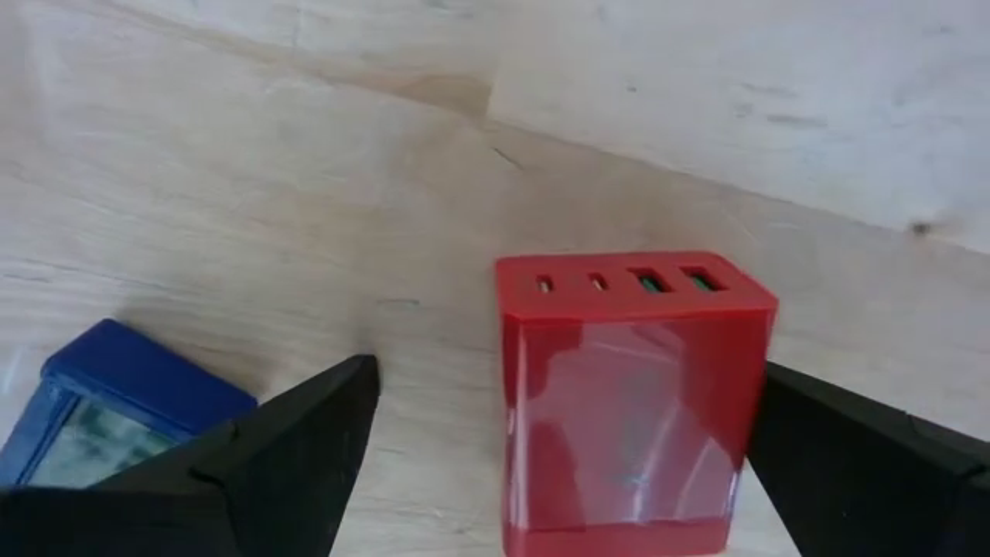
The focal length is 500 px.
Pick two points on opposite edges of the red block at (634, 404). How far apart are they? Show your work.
Actual size ≈ 3.9 cm
Endpoints: (508, 407), (757, 402)
Size in the image = √((757 - 508)² + (407 - 402)²) = 249 px
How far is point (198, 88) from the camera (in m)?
0.08
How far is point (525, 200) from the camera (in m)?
0.09
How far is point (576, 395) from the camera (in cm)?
7.4
